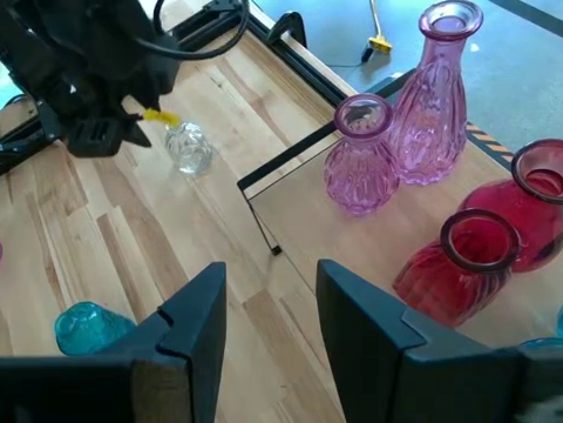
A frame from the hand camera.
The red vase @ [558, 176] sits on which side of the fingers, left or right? Right.
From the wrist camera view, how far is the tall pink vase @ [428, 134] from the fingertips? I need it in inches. 9.6 in.
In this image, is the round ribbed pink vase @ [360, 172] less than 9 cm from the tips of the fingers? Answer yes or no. No.
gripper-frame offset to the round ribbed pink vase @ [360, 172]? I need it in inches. Right: 3.4 in, then down: 0.8 in, then forward: 7.5 in.
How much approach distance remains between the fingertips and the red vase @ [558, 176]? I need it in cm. 11.5 cm.
